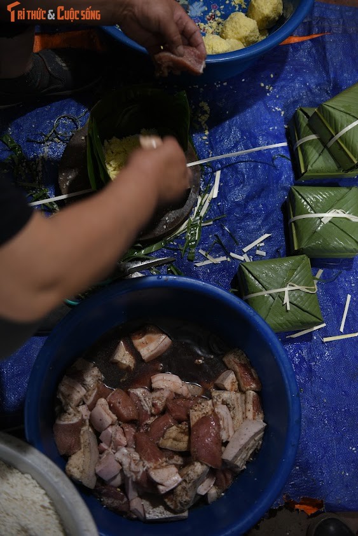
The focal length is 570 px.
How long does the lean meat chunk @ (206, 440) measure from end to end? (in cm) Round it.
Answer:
roughly 9cm
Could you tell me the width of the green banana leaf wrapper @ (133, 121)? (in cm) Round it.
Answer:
roughly 19cm
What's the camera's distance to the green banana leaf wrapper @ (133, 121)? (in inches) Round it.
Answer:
roughly 49in
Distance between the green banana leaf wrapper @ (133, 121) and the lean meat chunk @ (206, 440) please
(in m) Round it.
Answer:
roughly 0.69m
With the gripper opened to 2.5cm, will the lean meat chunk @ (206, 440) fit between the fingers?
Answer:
no
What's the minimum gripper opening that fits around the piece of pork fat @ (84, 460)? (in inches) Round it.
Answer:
roughly 2in
